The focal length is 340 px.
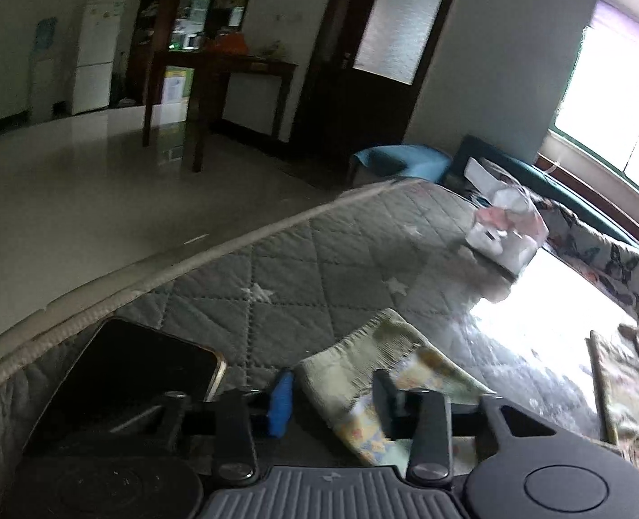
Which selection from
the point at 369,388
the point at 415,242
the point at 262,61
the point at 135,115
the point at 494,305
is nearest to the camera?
the point at 369,388

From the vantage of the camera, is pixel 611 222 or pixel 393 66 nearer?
pixel 611 222

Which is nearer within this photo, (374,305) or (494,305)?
(374,305)

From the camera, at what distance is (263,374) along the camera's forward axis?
16.9 centimetres

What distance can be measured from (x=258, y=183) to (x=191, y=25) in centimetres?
289.5

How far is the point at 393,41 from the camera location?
79.20 inches

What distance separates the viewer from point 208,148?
2.41 m

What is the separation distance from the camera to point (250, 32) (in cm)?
222.5

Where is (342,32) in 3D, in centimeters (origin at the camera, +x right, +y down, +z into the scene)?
(14.3, -168.1, 204.4)

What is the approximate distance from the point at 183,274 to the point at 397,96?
2160 mm

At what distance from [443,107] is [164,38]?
131.45 inches

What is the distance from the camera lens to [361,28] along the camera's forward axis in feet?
6.60

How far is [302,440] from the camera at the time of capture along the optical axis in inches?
5.58

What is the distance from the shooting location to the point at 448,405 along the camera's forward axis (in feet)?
0.30

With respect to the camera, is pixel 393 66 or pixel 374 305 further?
pixel 393 66

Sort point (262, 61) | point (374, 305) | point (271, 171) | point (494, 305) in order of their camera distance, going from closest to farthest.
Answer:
point (374, 305), point (494, 305), point (262, 61), point (271, 171)

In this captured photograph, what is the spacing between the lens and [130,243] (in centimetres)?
131.6

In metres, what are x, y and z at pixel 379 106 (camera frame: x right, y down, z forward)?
(0.391, -1.044, 2.081)

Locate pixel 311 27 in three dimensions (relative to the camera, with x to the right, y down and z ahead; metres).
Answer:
(-0.077, -1.664, 1.966)

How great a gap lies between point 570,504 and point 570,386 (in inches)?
10.25

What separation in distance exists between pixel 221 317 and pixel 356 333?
8.3cm

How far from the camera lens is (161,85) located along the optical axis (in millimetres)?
3223

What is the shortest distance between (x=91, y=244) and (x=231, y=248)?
137.3 cm
